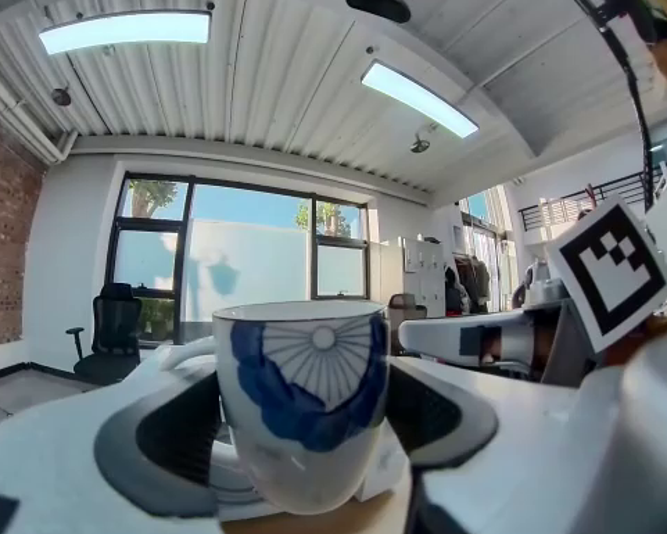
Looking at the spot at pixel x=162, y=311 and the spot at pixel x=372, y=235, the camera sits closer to the spot at pixel x=162, y=311.
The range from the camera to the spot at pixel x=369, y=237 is 321 cm.
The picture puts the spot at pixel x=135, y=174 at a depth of 180 cm.
